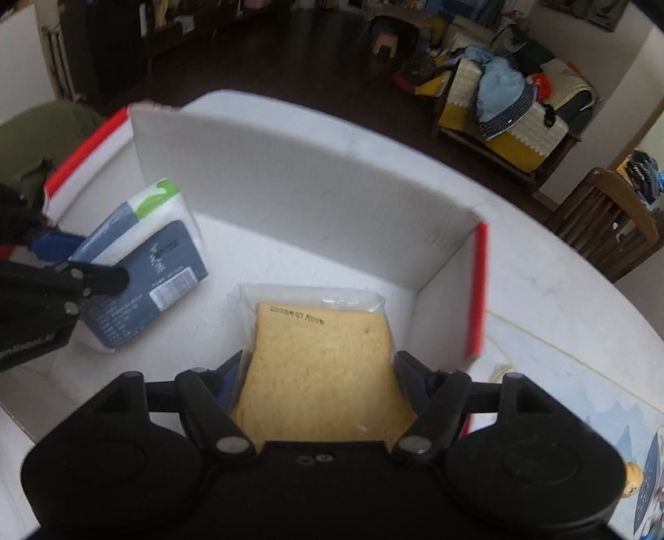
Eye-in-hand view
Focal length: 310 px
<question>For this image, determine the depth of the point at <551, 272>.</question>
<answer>33.3 centimetres</answer>
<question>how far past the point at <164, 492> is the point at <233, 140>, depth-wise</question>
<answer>15.7 centimetres</answer>
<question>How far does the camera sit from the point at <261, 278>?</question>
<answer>25.3 centimetres</answer>
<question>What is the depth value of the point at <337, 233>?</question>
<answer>24.7 centimetres</answer>
